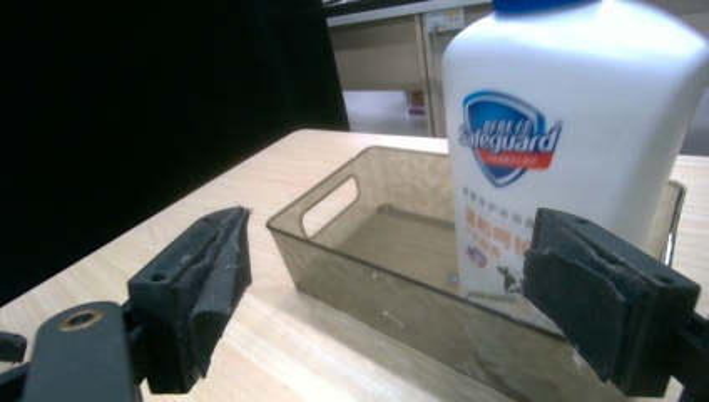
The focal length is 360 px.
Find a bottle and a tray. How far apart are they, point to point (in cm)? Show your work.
Bottle: pixel (574, 76), depth ≈ 11.3 cm
Tray: pixel (365, 230), depth ≈ 39.5 cm
Offset across the image ≈ 9.0 cm
Depth offset = 39.5 − 11.3 = 28.2 cm
Straight-line distance = √(offset across the image² + depth offset²) = √(9.0² + 28.2²) = 29.6 cm
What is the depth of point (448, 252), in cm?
33.8
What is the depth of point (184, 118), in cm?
129.5
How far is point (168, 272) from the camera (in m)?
0.065
